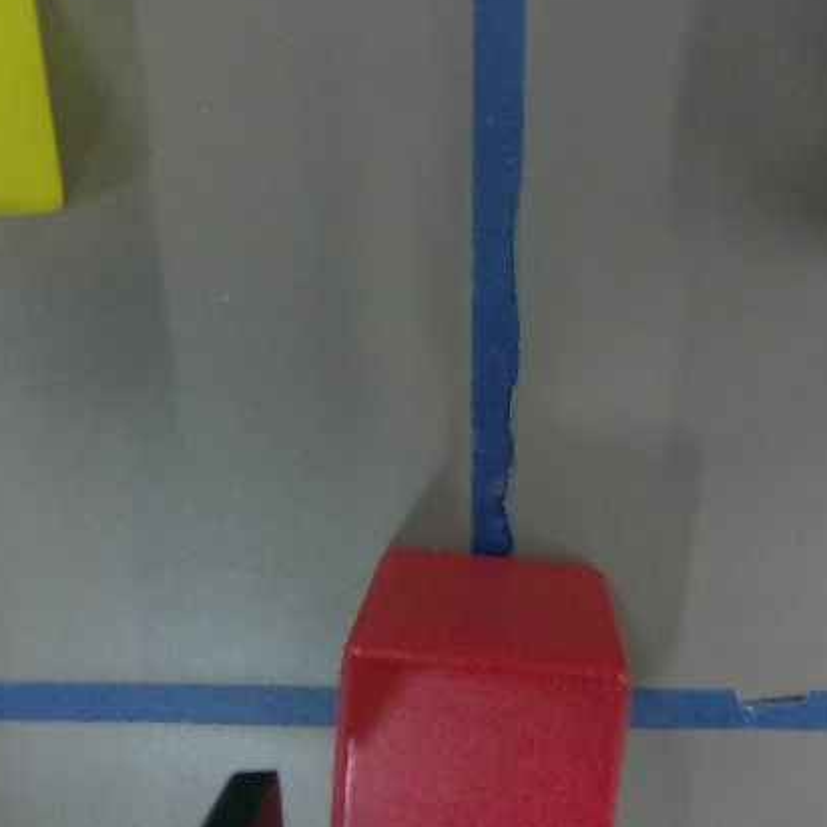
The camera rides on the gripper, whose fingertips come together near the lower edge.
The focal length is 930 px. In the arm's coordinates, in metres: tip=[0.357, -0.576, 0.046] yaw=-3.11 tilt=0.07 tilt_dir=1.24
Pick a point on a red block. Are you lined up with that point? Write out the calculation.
Red block: at (482, 699)
Going straight down, the gripper lands at: (559, 788)
Offset right in the picture ~ -0.012 m
Offset up in the picture ~ 0.017 m
Picture right, in the arm's axes = (cos(yaw), sin(yaw)) = (cos(-3.11), sin(-3.11)) = (-1.000, -0.032)
Picture up, in the arm's axes = (-sin(yaw), cos(yaw)) = (0.032, -1.000)
Move = offset right * picture right + offset up * picture up = -0.012 * (-1.000, -0.032) + 0.017 * (0.032, -1.000) = (0.013, -0.017) m
Goal = tip + move = (0.357, -0.576) + (0.013, -0.017) = (0.370, -0.593) m
Length of the move = sqrt(0.013**2 + (-0.017)**2) = 0.021 m
Lined up (within 0.02 m)? 0.021 >= 0.02, so no
